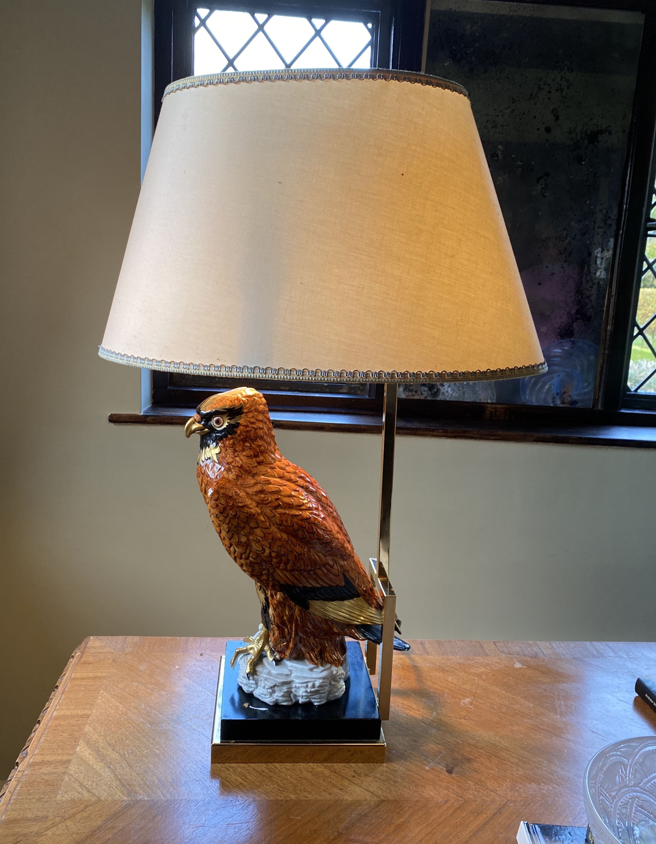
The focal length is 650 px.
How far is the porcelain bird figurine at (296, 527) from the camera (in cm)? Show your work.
Edges: (244, 387), (324, 664)
Actual span ≈ 34.3 cm
Span in pixels = √((324 - 244)² + (664 - 387)²) = 288 px
Distance from the camera = focal length × actual span / span in pixels = 650 × 34.3 / 288 = 77.4 cm
